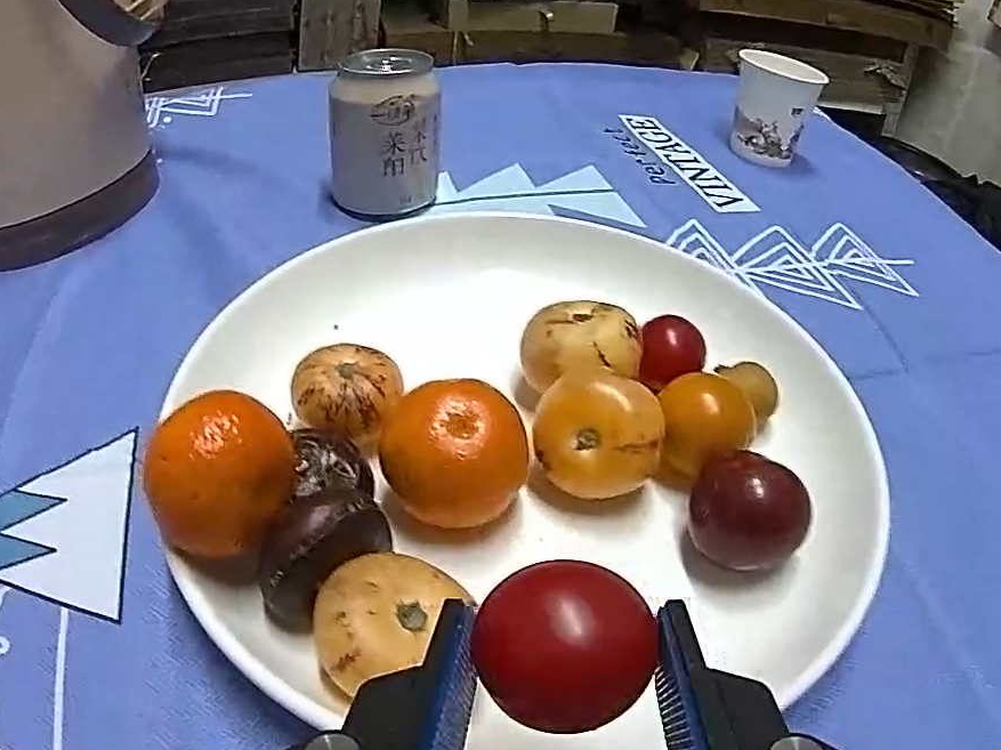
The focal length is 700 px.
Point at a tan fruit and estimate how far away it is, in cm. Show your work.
Location: (578, 332)
Endpoints: (520, 352), (639, 332)
Size in the image = √((639 - 520)² + (352 - 332)²) = 121 px
Real size ≈ 4.5 cm
Distance from the camera = focal length · real size / size in the image = 700 · 4.5 / 121 = 26.0 cm
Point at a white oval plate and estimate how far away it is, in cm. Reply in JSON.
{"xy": [438, 291], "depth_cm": 31.1}
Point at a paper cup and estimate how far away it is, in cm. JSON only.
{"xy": [781, 90], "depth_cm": 47.1}
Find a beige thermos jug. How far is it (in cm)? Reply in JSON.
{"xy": [58, 111], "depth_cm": 28.9}
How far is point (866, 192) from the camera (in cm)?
51.1
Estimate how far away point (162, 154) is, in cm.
43.3
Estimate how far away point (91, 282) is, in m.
0.319
